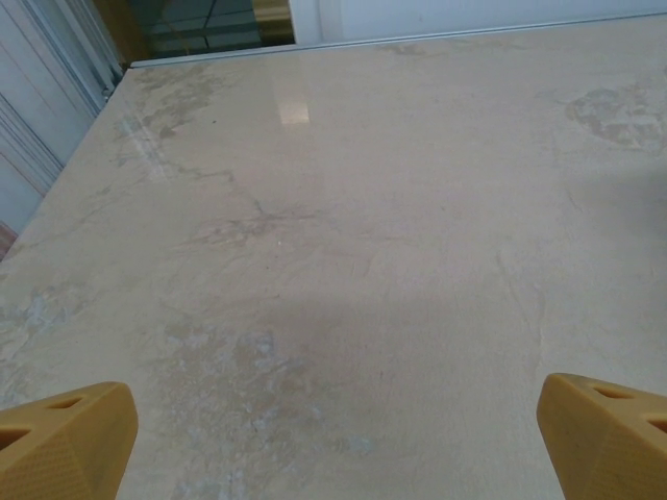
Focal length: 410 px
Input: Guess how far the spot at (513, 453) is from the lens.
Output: From the lens, the spot at (513, 453) is about 192 mm away.
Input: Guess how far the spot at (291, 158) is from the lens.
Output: From the lens, the spot at (291, 158) is about 345 mm away.
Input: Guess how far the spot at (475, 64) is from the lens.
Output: From the lens, the spot at (475, 64) is about 397 mm away.
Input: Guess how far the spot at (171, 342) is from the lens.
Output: From the lens, the spot at (171, 342) is about 252 mm away.
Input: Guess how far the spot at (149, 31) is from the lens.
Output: From the lens, the spot at (149, 31) is about 2099 mm away.
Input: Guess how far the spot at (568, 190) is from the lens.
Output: From the lens, the spot at (568, 190) is about 286 mm away.
